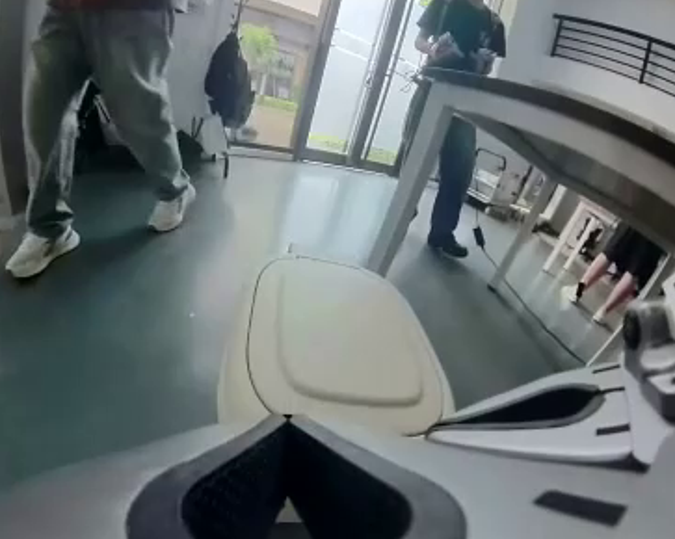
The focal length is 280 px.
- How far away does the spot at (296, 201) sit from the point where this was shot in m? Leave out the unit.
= 1.78
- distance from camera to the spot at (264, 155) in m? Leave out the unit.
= 2.62
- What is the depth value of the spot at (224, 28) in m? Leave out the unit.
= 1.58
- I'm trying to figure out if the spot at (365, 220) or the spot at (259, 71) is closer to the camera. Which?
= spot at (365, 220)
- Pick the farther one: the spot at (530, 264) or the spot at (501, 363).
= spot at (530, 264)
